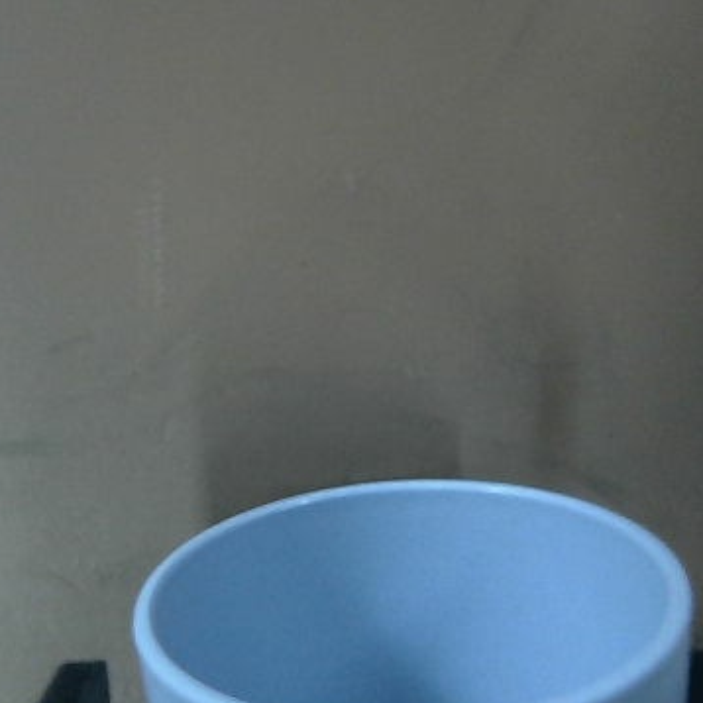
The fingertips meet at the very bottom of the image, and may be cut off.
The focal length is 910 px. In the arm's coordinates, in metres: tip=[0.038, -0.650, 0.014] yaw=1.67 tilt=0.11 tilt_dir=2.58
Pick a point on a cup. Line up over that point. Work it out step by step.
Cup: at (385, 647)
Where the gripper would land: (386, 675)
Offset right in the image ≈ 0.000 m
Offset up in the image ≈ 0.003 m
Image right, in the arm's axes = (cos(yaw), sin(yaw)) = (cos(1.67), sin(1.67)) = (-0.099, 0.995)
Image up, in the arm's axes = (-sin(yaw), cos(yaw)) = (-0.995, -0.099)
Move = offset right · image right + offset up · image up = 0.000 · (-0.099, 0.995) + 0.003 · (-0.995, -0.099) = (-0.003, 0.000) m
New position = tip + move = (0.038, -0.650) + (-0.003, 0.000) = (0.035, -0.650) m
Distance to move = √((-0.003)² + 0.000²) = 0.003 m
Lined up before the move (within 0.02 m)? 0.003 < 0.02, so yes
